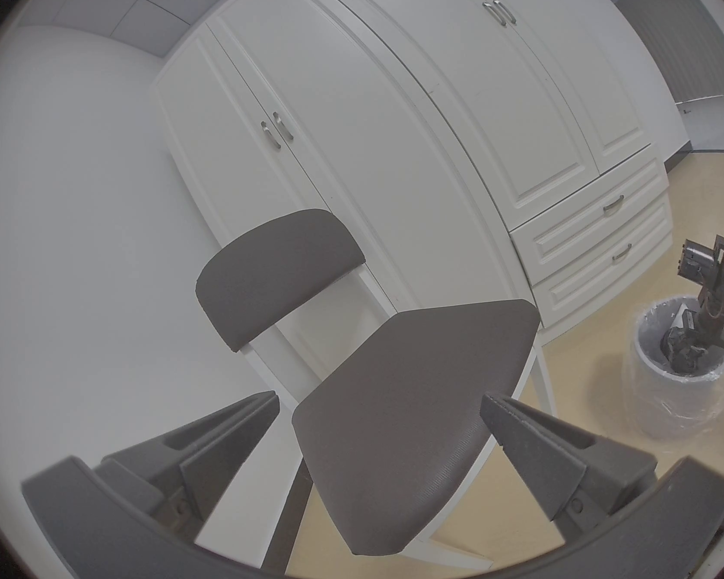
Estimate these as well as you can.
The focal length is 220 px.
Guess how far the surface at x=551, y=223 is from the lens. Answer in a sentence. The surface at x=551, y=223 appears at a camera distance of 49.5 centimetres.
Guess how far the surface at x=420, y=396 is from the lens. Answer in a sentence. The surface at x=420, y=396 appears at a camera distance of 26.6 centimetres.
Guess how far the surface at x=324, y=183 is from the lens. Answer in a sentence. The surface at x=324, y=183 appears at a camera distance of 58.4 centimetres.
Guess how far the surface at x=215, y=326 is from the lens. Answer in a sentence. The surface at x=215, y=326 appears at a camera distance of 40.8 centimetres.
Guess how far the surface at x=347, y=468 is from the lens. Answer in a sentence. The surface at x=347, y=468 appears at a camera distance of 22.2 centimetres.
